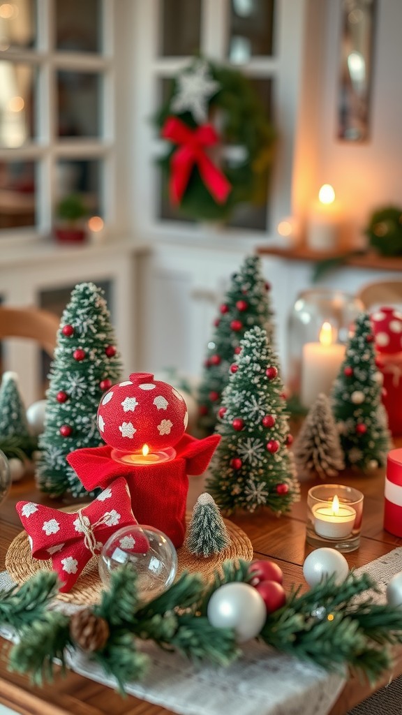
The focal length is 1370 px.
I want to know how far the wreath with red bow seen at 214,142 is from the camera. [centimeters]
333.1cm, roughly.
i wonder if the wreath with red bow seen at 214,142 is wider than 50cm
No
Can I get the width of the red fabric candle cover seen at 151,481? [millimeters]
Close to 131mm.
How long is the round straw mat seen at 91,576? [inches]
10.2in end to end.
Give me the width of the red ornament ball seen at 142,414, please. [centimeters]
Something like 9.7cm.
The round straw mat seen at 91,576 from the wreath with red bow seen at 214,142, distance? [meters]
Around 2.027m, point to point.
